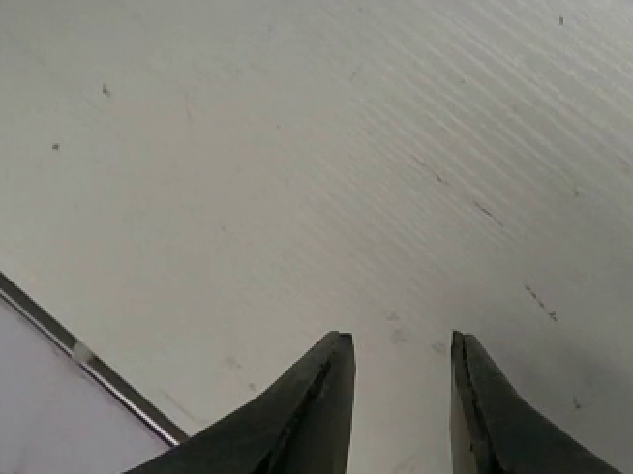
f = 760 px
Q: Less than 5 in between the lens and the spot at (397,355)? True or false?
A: False.
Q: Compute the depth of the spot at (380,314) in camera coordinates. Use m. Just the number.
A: 0.269
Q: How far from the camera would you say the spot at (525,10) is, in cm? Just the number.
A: 22.3
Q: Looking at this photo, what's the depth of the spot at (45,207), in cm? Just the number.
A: 32.7
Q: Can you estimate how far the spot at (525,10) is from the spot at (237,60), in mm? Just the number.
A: 102
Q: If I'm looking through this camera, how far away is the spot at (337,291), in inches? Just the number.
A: 10.8
